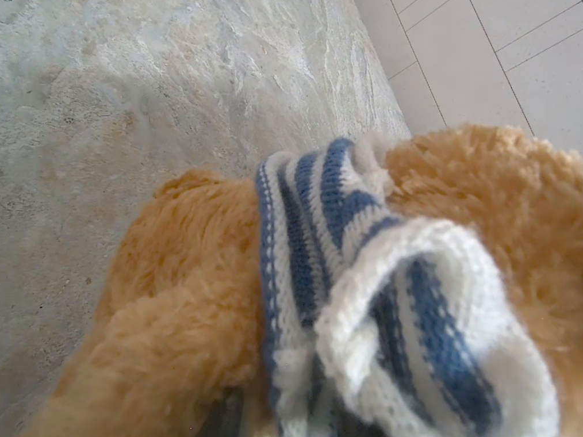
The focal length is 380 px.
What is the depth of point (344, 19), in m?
0.686
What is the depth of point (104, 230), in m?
0.266
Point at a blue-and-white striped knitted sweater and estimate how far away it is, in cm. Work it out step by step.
Location: (391, 263)
Opposite edges: (266, 317), (510, 307)
Size in pixels = sqrt((510 - 266)**2 + (317 - 307)**2) = 244 px
Physical size ~ 4.8 cm
Depth = focal length * physical size / size in pixels = 380 * 4.8 / 244 = 7.5 cm
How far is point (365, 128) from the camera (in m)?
0.594
